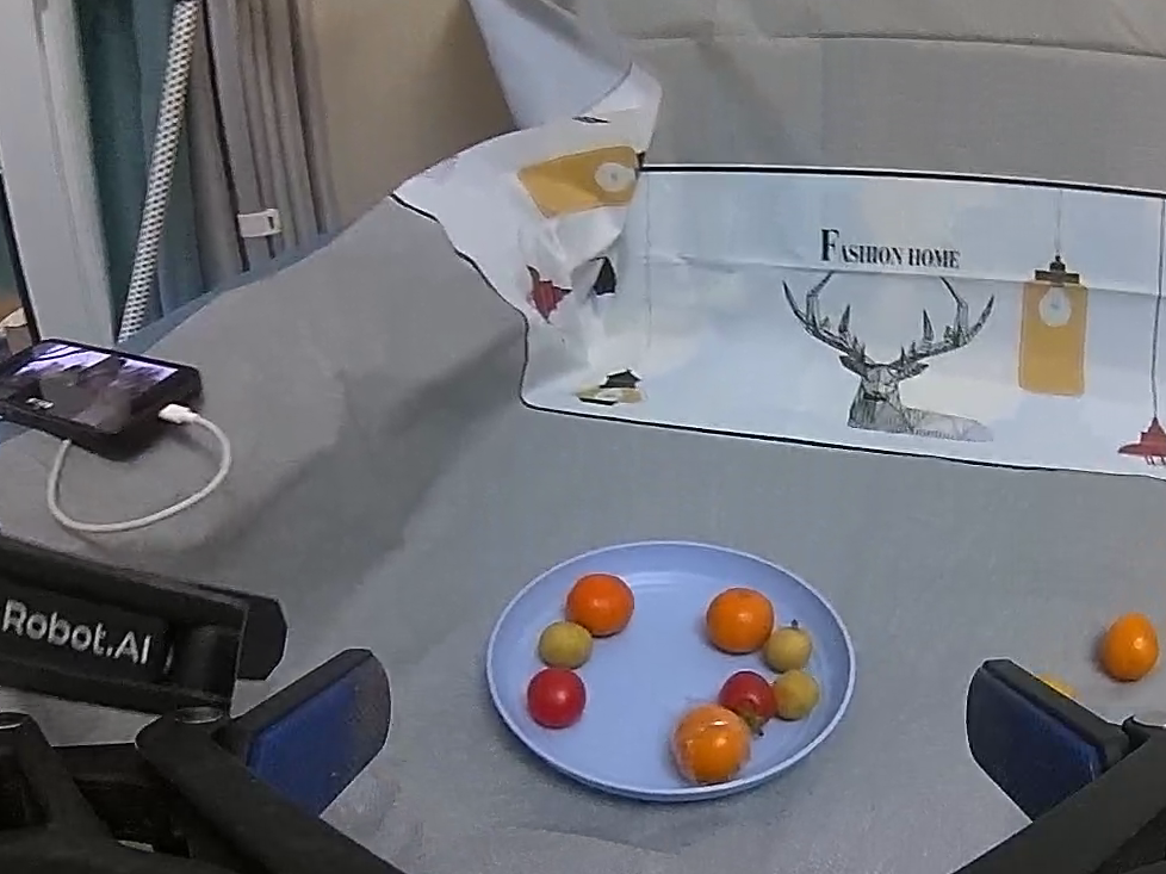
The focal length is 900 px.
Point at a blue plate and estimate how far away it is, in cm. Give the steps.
Location: (644, 675)
Edges: (488, 671), (854, 671)
Span in pixels = 854 − 488 = 366 px
True span ≈ 19.7 cm
Distance from the camera = focal length × true span ÷ span in pixels = 900 × 19.7 ÷ 366 = 48.4 cm
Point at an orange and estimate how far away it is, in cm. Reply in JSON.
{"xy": [737, 615], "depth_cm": 49.8}
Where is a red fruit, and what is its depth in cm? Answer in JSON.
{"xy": [558, 696], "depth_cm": 44.6}
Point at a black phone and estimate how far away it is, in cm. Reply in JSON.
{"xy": [88, 395], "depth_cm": 41.2}
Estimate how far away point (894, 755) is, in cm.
43.5
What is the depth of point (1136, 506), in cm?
61.7
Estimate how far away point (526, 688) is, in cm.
47.1
